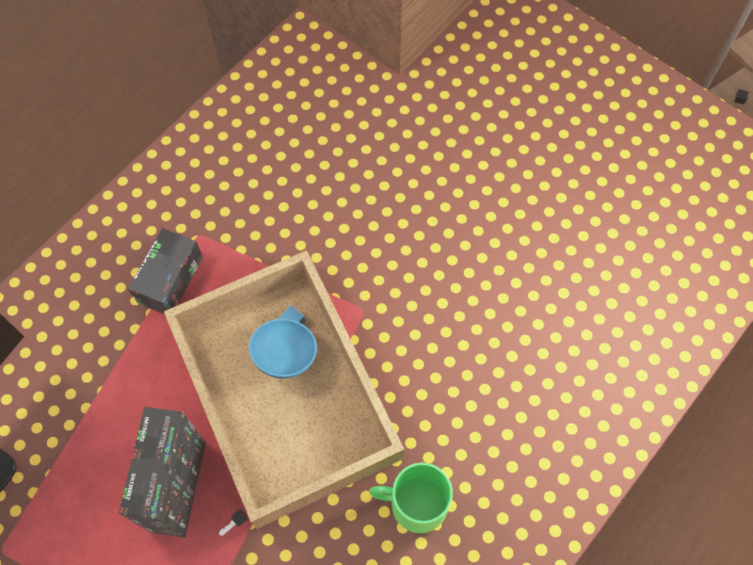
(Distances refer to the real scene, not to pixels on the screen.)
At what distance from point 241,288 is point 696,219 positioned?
0.831 metres

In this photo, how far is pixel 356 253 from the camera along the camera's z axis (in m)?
1.680

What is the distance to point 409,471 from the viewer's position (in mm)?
1448

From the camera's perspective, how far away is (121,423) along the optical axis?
5.116 ft

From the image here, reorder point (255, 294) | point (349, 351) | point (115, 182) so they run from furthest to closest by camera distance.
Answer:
point (115, 182) → point (255, 294) → point (349, 351)

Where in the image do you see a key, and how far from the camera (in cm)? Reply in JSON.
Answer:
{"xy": [235, 521], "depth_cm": 149.3}

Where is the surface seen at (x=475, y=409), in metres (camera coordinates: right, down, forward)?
(0.167, 0.213, 1.568)

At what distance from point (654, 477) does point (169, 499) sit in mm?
1313

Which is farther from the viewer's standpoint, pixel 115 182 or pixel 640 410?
pixel 115 182

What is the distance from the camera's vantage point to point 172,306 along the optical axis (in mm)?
1619

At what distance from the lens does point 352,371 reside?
1575mm

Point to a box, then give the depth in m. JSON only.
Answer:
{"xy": [163, 473], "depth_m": 1.330}

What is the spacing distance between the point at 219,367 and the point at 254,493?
22.4 centimetres

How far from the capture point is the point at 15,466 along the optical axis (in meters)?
1.528

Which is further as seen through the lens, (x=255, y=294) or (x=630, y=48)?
(x=630, y=48)

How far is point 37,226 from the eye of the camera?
2500 mm

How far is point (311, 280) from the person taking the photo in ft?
5.228

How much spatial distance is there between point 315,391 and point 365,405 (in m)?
0.088

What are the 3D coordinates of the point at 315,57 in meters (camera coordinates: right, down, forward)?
(-0.120, -0.443, 1.844)
